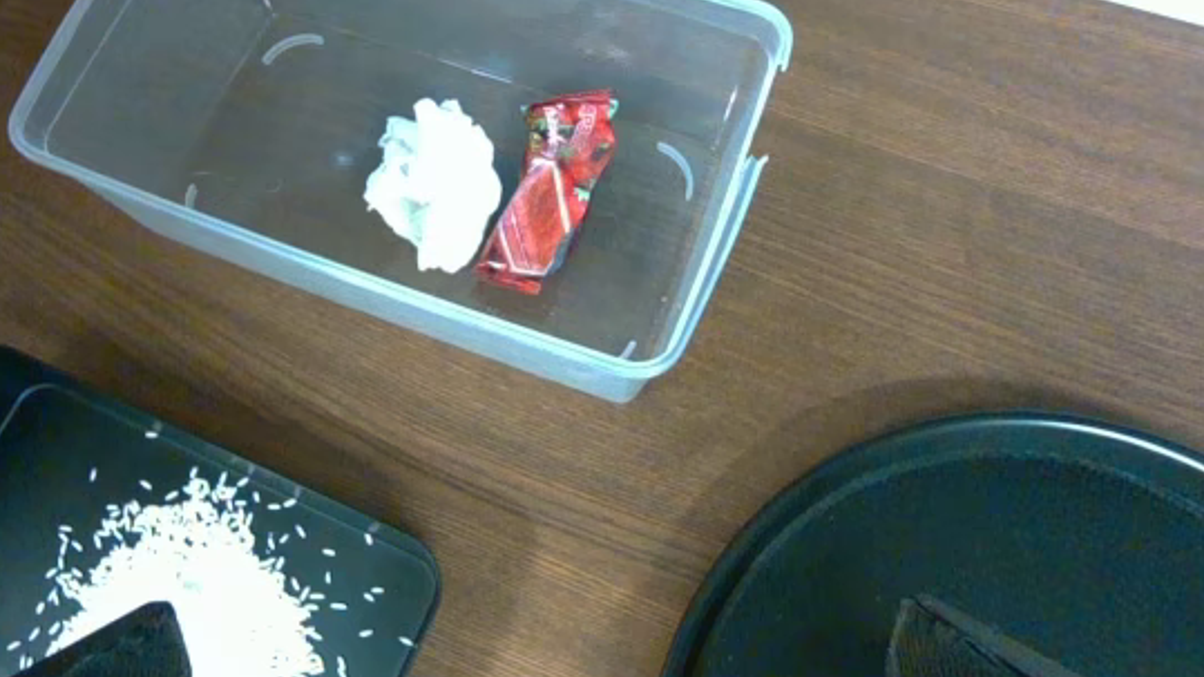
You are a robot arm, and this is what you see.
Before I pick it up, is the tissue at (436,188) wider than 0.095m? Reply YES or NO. NO
